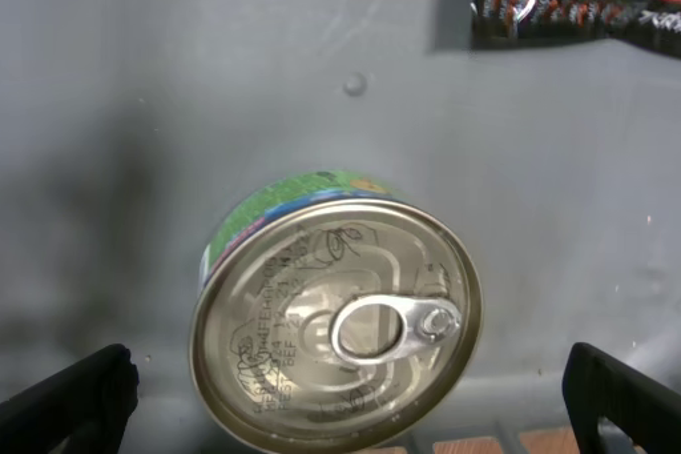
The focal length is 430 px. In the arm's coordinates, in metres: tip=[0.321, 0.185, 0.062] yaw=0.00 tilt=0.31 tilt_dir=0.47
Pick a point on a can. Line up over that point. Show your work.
Can: at (339, 314)
Where the gripper would land: (332, 334)
Offset right in the picture ≈ 0.002 m
Offset up in the picture ≈ 0.005 m
Picture right, in the arm's axes = (cos(yaw), sin(yaw)) = (cos(0.00), sin(0.00)) = (1.000, 0.000)
Picture up, in the arm's axes = (-sin(yaw), cos(yaw)) = (0.000, 1.000)
Move = offset right × picture right + offset up × picture up = 0.002 × (1.000, 0.000) + 0.005 × (0.000, 1.000) = (0.002, 0.005) m
New position = tip + move = (0.321, 0.185) + (0.002, 0.005) = (0.323, 0.190) m
Length of the move = √(0.002² + 0.005²) = 0.005 m
Already lined up (within 0.02 m)? 0.005 < 0.02, so yes
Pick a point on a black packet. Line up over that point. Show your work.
Black packet: at (528, 15)
Where the gripper would land: (332, 334)
Offset right in the picture ≈ 0.060 m
Offset up in the picture ≈ 0.077 m
Picture right, in the arm's axes = (cos(yaw), sin(yaw)) = (cos(0.00), sin(0.00)) = (1.000, 0.000)
Picture up, in the arm's axes = (-sin(yaw), cos(yaw)) = (0.000, 1.000)
Move = offset right × picture right + offset up × picture up = 0.060 × (1.000, 0.000) + 0.077 × (0.000, 1.000) = (0.060, 0.077) m
New position = tip + move = (0.321, 0.185) + (0.060, 0.077) = (0.381, 0.262) m
Length of the move = √(0.060² + 0.077²) = 0.098 m
Already lined up (within 0.02 m)? 0.098 ≥ 0.02, so no
